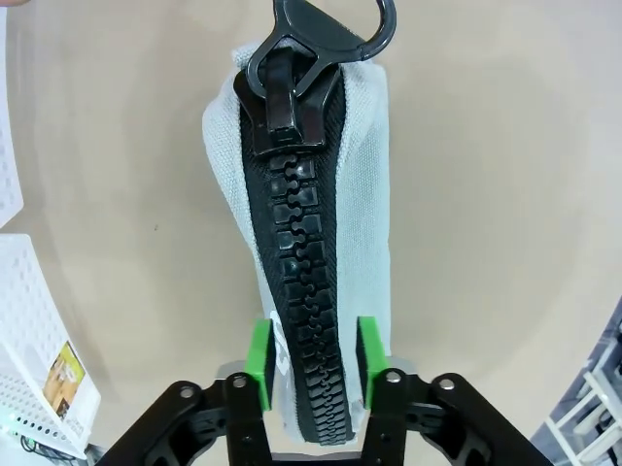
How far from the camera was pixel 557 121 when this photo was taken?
0.167 meters

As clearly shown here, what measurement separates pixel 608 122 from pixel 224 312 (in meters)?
0.291

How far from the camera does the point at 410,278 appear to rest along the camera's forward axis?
0.218 meters

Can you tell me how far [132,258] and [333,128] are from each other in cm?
17.9

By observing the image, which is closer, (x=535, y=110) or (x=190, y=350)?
(x=535, y=110)

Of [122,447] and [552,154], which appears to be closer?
[122,447]

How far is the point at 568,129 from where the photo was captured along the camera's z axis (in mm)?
168

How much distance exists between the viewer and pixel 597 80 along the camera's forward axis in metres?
0.151

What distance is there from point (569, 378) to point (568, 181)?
0.224 m

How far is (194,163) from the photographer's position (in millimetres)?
186

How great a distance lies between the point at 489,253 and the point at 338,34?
17.1 centimetres

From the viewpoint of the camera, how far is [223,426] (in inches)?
3.79

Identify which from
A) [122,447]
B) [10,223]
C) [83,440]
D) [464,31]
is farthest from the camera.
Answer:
[83,440]

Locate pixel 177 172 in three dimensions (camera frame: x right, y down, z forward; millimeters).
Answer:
(-79, -39, 188)

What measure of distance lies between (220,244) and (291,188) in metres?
0.121

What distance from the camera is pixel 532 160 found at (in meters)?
0.179

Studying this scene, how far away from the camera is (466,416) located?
0.082 meters

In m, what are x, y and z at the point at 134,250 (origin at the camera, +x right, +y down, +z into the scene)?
(-0.120, 0.007, 0.214)

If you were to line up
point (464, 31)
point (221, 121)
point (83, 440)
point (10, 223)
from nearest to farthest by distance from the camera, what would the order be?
point (221, 121) → point (464, 31) → point (10, 223) → point (83, 440)

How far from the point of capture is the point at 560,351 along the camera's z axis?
0.840 feet

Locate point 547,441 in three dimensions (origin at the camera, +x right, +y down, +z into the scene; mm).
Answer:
(1533, 1331, 1693)

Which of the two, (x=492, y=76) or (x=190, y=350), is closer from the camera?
(x=492, y=76)

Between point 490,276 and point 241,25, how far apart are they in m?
0.214
